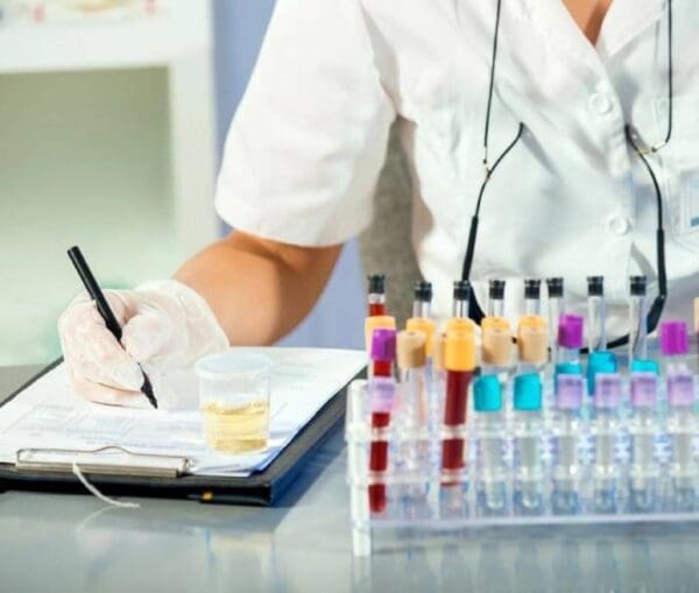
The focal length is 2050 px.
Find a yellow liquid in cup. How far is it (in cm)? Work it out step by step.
Pixel: (237, 426)
Endpoints: (204, 426), (268, 425)
Size in pixels = sqrt((268 - 204)**2 + (426 - 425)**2) = 64 px
Actual size ~ 4.2 cm
Distance from the camera = focal length * actual size / size in pixels = 2050 * 4.2 / 64 = 134.5 cm
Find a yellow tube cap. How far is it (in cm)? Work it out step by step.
Pixel: (532, 339)
Endpoints: (530, 315), (535, 364)
Size in pixels = sqrt((535 - 530)**2 + (364 - 315)**2) = 49 px
Actual size ~ 3.0 cm
Distance from the camera = focal length * actual size / size in pixels = 2050 * 3.0 / 49 = 125.5 cm
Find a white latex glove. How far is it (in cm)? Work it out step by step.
Pixel: (143, 339)
Endpoints: (65, 364), (212, 313)
Size in pixels = sqrt((212 - 65)**2 + (364 - 313)**2) = 156 px
Actual size ~ 11.1 cm
Distance from the camera = focal length * actual size / size in pixels = 2050 * 11.1 / 156 = 145.9 cm
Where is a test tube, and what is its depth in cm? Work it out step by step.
Pixel: (380, 411)
Endpoints: (378, 512), (385, 327)
Size in pixels = sqrt((385 - 378)**2 + (512 - 327)**2) = 185 px
Actual size ~ 11.0 cm
Distance from the camera = focal length * actual size / size in pixels = 2050 * 11.0 / 185 = 121.9 cm
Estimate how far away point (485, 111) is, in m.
1.648
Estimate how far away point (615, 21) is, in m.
1.616
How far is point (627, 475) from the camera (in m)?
1.232
